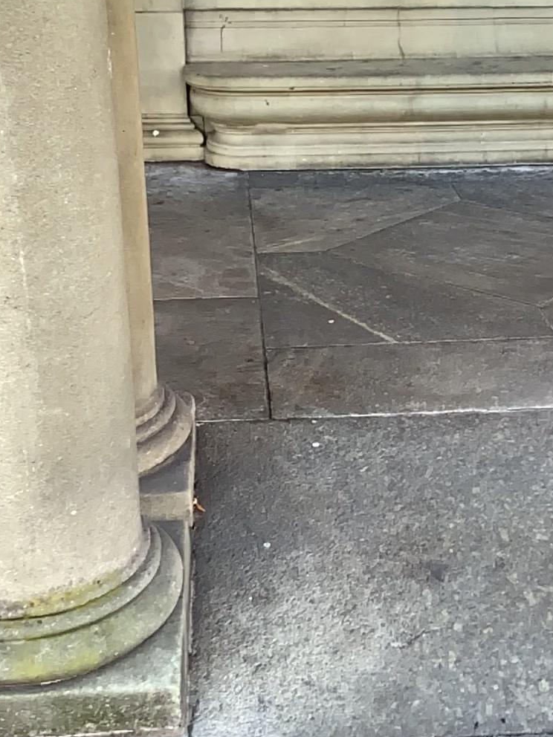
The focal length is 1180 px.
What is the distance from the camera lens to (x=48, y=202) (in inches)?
75.2

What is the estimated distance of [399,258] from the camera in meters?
4.60

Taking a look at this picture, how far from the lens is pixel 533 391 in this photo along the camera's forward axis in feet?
11.4

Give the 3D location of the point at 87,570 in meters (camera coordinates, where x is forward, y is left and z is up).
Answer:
(2.19, 0.34, -0.37)

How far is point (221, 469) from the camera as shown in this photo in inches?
121

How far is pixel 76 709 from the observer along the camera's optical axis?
217cm

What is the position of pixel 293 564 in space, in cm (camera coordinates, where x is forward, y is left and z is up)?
(269, -4, -44)

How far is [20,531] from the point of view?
2.12 m

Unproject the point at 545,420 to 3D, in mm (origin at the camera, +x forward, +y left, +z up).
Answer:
(3308, -759, -145)

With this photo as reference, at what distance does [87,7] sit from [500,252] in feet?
9.86

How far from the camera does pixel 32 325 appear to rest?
1.96 meters

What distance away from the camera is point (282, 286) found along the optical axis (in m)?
4.34

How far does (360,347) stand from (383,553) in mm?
1190

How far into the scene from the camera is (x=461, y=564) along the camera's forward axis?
8.77ft
